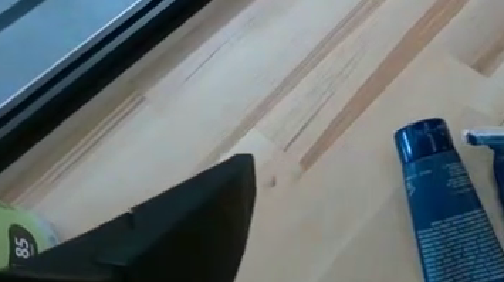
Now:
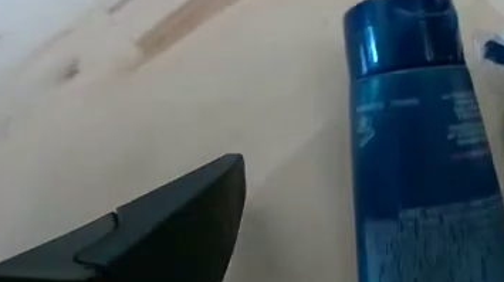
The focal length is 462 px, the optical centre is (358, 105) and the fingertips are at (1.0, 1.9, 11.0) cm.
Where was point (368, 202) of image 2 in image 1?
[417, 221]
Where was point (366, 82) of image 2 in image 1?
[408, 166]
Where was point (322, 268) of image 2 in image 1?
[403, 259]
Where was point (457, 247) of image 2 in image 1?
[462, 236]
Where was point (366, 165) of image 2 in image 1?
[413, 204]
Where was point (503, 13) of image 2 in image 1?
[483, 112]
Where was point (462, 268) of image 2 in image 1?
[467, 246]
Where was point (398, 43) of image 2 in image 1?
[419, 145]
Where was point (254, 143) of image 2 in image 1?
[362, 204]
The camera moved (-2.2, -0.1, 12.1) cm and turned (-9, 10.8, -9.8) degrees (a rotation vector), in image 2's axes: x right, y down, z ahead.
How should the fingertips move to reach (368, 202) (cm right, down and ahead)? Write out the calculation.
In image 1: (417, 221)
Lens distortion: small
Without the rotation = (417, 221) rotated by (9, -10.8, 9.8) degrees = (316, 147)
Disparity in y = 147 − 202 = -55 px
Pixels from centre = 147 − 105 = 42 px
Depth = (focal length × move down − pixels from centre × move ahead) / disparity = (462 × (-0.1) − 42 × 12.1) / (-55) = (-46.2 − 508.2) / (-55) = -554.4 / (-55) = 10.1 cm
Right of the camera = (x − centre x) × depth / focal length = (368 − 358) × 10.1 / 462 = 0.2 cm
Down from the camera = (y − centre y) × depth / focal length = (202 − 105) × 10.1 / 462 = 2.1 cm
From the fingertips = (right, down, depth) − fingertips = (0.2, 2.1, 10.1) − (1.0, 1.9, 11.0) = (-0.8, 0.2, -0.9) cm
Would the fingertips close on that exact spot? yes
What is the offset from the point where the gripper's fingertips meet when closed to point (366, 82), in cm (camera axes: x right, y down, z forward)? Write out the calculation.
In image 1: (408, 166)
Lens distortion: small
Without the rotation = (408, 166) rotated by (9, -10.8, 9.8) degrees = (316, 93)
Disparity in x = 316 − 366 = -50 px
Pixels from centre = 316 − 358 = -42 px
Depth = (focal length × move right − pixels from centre × move ahead) / disparity = (462 × (-2.2) − (-42) × 12.1) / (-50) = (-1016.4 − (-508.2)) / (-50) = -508.2 / (-50) = 10.2 cm
Right of the camera = (x − centre x) × depth / focal length = (366 − 358) × 10.2 / 462 = 0.2 cm
Down from the camera = (y − centre y) × depth / focal length = (82 − 105) × 10.2 / 462 = -0.5 cm
From the fingertips = (right, down, depth) − fingertips = (0.2, -0.5, 10.2) − (1.0, 1.9, 11.0) = (-0.8, -2.4, -0.8) cm
Would the fingertips close on that exact spot? no
